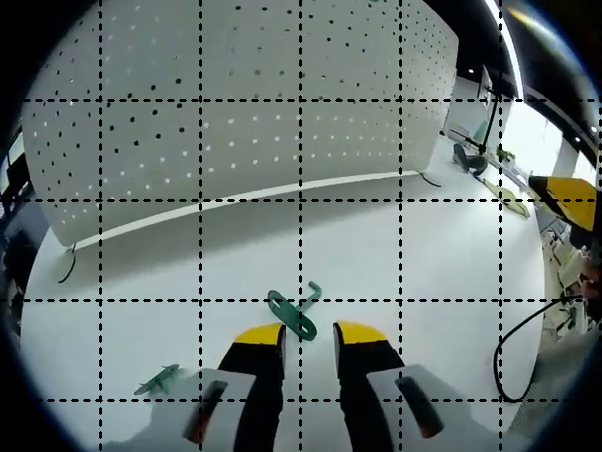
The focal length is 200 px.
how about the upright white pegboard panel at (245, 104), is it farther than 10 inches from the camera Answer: nope
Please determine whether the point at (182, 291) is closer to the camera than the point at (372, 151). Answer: yep
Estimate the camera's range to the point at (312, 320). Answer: Estimated at 5.5 inches.
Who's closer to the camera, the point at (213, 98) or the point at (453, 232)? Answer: the point at (213, 98)
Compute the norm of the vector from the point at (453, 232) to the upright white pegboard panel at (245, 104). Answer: Somewhere around 12.9 inches.
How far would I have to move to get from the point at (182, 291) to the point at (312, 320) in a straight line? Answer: 4.4 inches or so.
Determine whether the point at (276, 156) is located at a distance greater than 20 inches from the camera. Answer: nope
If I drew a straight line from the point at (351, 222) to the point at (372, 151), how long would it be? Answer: Roughly 5.6 inches in a straight line.
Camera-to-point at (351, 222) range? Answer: I'd say 9.1 inches.
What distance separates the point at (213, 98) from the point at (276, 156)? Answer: Roughly 4.1 inches in a straight line.
